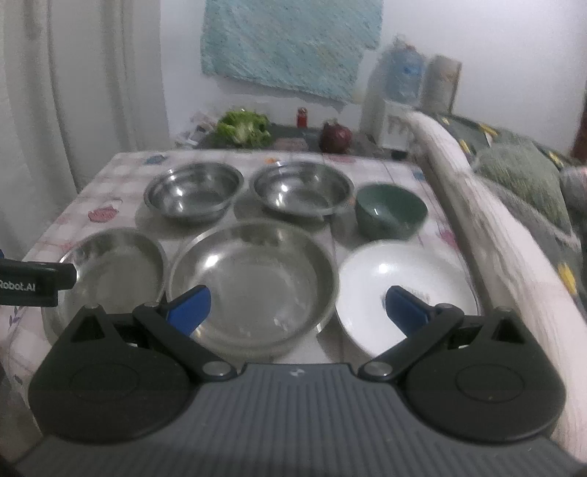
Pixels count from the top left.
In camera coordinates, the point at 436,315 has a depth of 0.084 m.
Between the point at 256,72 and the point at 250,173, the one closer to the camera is the point at 250,173.
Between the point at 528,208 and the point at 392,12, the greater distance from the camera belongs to the point at 392,12.
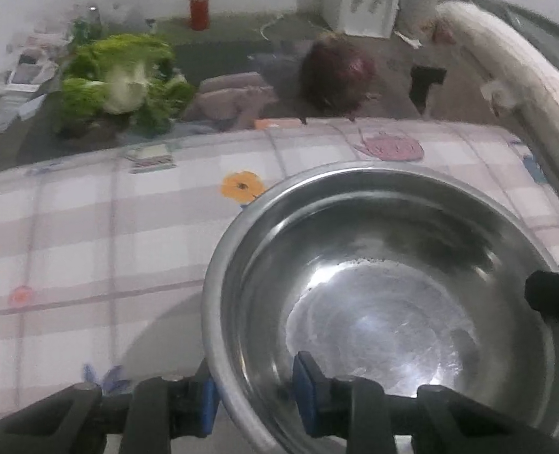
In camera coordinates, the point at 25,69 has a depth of 1.287 m.
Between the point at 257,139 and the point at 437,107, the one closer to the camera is the point at 257,139.
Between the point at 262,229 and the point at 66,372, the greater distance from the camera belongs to the point at 66,372.
